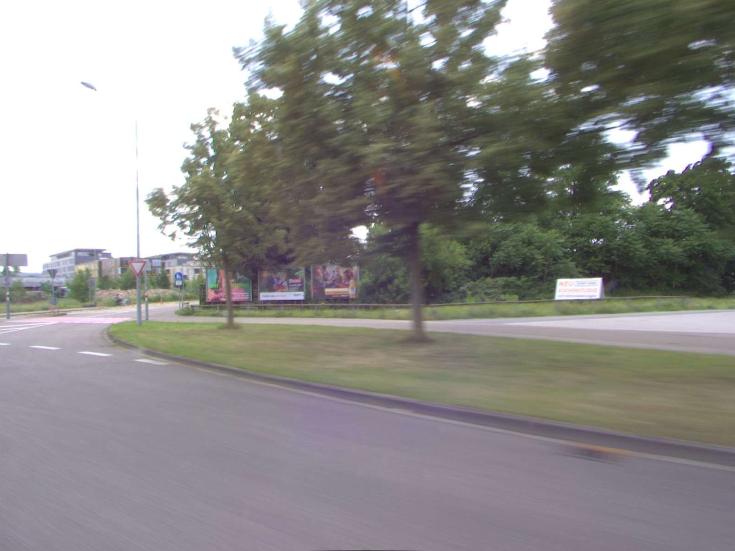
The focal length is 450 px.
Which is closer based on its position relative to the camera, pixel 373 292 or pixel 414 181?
pixel 414 181

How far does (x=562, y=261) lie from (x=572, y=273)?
4.09 ft

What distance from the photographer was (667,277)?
128 ft

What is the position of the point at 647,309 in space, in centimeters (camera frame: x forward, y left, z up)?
(2600, -1609, -190)

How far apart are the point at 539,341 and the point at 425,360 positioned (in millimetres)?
4537

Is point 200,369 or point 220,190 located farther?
point 220,190

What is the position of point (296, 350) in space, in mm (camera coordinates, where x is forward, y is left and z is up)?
(11446, 1806, -1838)

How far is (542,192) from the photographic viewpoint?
1218 centimetres

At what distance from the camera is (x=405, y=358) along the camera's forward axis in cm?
1071

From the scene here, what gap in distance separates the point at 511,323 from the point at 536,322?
108 cm

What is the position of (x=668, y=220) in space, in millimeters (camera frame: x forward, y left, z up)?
(40695, -26900, 4716)

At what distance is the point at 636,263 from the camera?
128ft

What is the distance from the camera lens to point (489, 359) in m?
10.5

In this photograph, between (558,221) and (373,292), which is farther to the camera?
(558,221)

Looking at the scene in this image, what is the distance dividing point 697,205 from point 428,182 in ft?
136

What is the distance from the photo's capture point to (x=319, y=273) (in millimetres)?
35272

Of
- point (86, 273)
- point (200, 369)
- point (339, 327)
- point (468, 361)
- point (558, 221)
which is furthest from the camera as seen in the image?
point (86, 273)

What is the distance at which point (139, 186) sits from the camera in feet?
71.1

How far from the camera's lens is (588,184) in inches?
405

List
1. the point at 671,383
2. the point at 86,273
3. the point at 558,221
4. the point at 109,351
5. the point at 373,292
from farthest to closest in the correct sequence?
the point at 86,273
the point at 558,221
the point at 373,292
the point at 109,351
the point at 671,383

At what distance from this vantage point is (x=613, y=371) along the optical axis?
8.79m

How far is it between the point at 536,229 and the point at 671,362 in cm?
3090

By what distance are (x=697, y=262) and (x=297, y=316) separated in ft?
116
